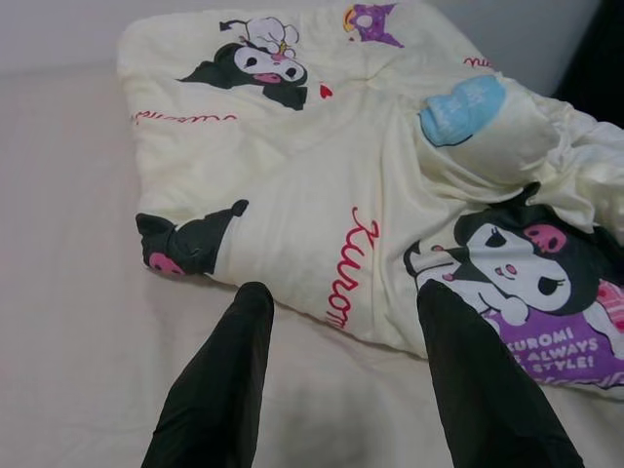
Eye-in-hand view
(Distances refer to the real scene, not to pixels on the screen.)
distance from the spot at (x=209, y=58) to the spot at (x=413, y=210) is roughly 444 millimeters
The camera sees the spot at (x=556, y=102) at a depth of 432 millimeters.
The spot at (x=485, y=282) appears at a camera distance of 357 millimeters.
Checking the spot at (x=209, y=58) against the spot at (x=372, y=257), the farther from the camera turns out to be the spot at (x=209, y=58).
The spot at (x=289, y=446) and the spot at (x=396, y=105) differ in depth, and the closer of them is the spot at (x=289, y=446).
